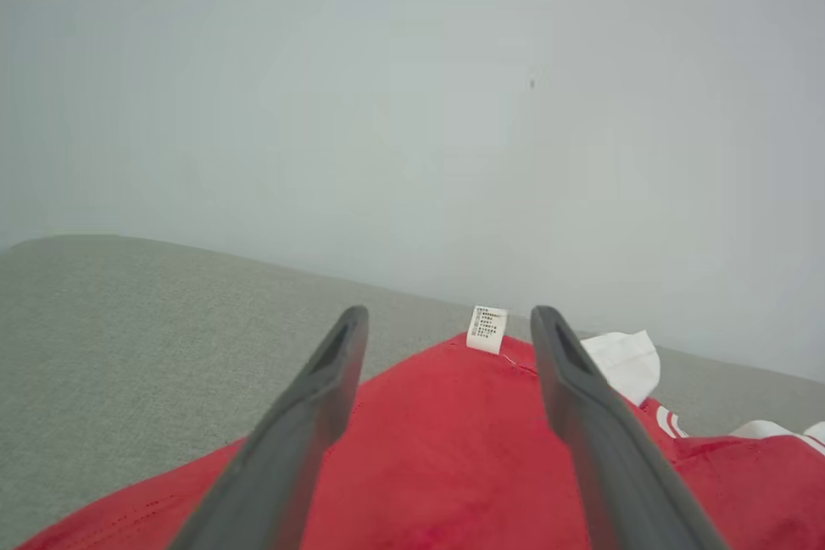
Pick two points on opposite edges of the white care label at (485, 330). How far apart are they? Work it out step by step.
Actual span ≈ 3.1 cm
Edges: (481, 350), (491, 308)
Span in the image = √((491 − 481)² + (350 − 308)²) = 43 px
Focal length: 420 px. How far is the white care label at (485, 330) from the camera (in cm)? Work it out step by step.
Depth = focal length × actual span / span in the image = 420 × 3.1 / 43 = 30.3 cm
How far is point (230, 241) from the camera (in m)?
0.587
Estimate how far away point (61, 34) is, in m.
0.464
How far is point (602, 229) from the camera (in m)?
0.605
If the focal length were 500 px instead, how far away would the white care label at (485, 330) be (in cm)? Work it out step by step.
Depth = focal length × actual span / span in the image = 500 × 3.1 / 43 = 36.0 cm
